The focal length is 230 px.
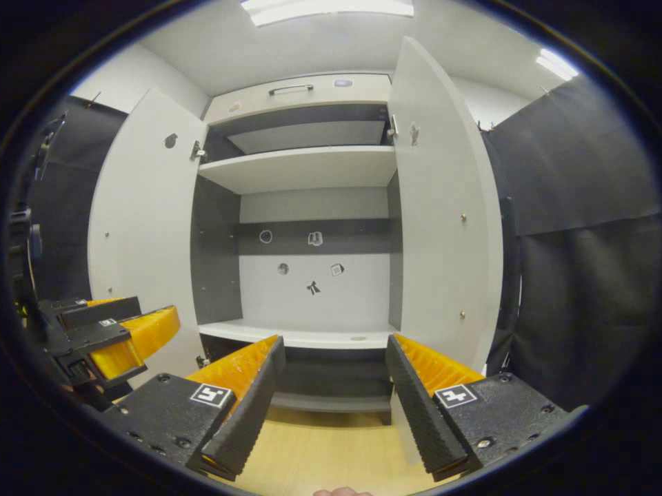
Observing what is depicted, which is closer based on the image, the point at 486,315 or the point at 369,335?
the point at 486,315

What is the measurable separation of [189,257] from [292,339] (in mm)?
324

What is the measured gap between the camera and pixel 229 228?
663mm

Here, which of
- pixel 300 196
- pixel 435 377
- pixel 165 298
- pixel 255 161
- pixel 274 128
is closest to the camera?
pixel 435 377

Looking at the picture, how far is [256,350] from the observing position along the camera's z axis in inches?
4.84

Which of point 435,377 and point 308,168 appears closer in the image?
point 435,377

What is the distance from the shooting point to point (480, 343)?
0.129 meters

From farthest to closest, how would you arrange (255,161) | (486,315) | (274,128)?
(274,128) → (255,161) → (486,315)

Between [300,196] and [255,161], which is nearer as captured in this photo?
[255,161]

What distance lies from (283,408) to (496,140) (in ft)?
5.628

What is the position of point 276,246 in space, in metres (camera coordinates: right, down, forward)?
(-0.185, -0.007, 0.738)

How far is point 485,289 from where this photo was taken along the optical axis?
135mm

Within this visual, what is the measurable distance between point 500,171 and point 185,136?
1.380 m

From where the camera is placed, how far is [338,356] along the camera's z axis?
22.86 inches

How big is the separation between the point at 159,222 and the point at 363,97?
55.0 cm

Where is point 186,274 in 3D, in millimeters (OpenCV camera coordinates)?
(-337, 68, 433)

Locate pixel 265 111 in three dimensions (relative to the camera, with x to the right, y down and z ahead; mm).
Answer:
(-165, -387, 435)

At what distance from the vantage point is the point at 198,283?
0.491m

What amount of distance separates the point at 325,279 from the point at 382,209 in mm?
322

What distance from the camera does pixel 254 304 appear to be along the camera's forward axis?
74.5 centimetres

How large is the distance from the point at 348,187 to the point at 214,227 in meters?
0.444

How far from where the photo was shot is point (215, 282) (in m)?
0.576

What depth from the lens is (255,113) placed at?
1.428 feet
